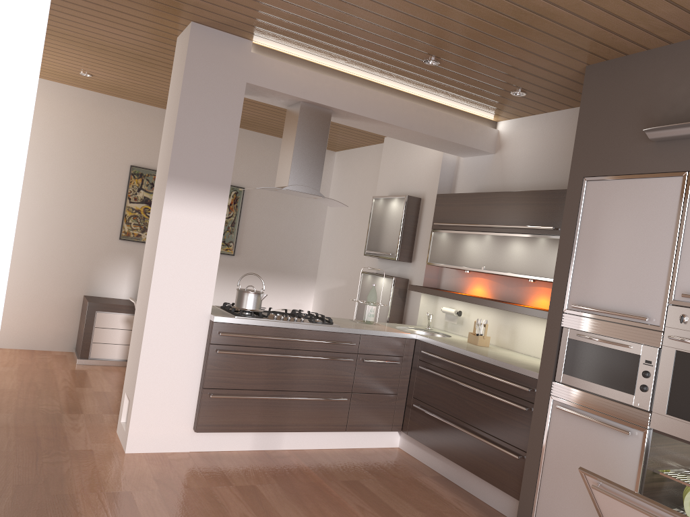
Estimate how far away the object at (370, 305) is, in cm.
481.1
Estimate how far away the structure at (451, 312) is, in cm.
502.0
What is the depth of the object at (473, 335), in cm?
451.5
